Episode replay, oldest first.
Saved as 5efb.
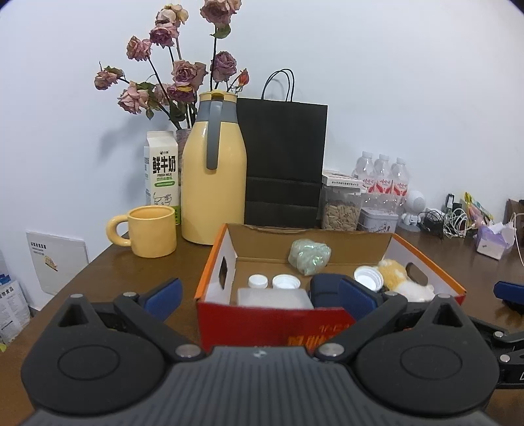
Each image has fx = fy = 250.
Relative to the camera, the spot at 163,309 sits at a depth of 4.5 inches.
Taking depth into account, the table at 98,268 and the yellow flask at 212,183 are 10.6 inches apart.
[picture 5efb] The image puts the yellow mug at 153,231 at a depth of 16.0 inches.
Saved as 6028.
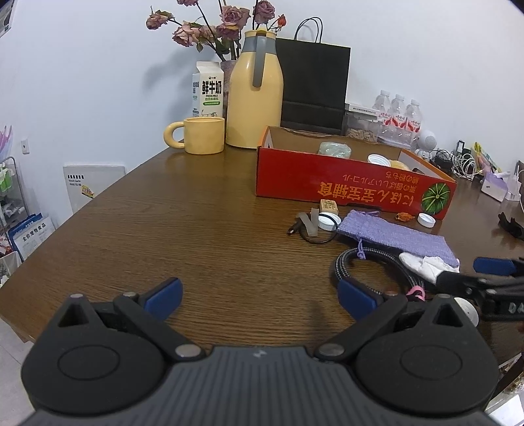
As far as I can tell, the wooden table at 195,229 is 10.4 inches from the camera.
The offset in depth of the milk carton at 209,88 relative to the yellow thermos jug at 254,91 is 3.1 inches.
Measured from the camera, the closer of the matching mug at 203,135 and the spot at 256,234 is the spot at 256,234.
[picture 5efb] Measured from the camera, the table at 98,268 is 14.0 inches away.
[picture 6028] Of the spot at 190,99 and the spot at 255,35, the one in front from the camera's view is the spot at 255,35.
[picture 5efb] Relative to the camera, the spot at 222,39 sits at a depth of 23.0 inches.
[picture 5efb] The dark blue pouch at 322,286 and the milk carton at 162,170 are 17.1 inches apart.
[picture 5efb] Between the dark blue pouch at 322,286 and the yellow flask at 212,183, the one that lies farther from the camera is the yellow flask.
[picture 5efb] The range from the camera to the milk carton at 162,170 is 21.0 inches.
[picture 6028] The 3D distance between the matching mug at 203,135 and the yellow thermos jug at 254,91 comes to 6.3 inches.
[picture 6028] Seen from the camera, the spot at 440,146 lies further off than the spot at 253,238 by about 19.7 inches.
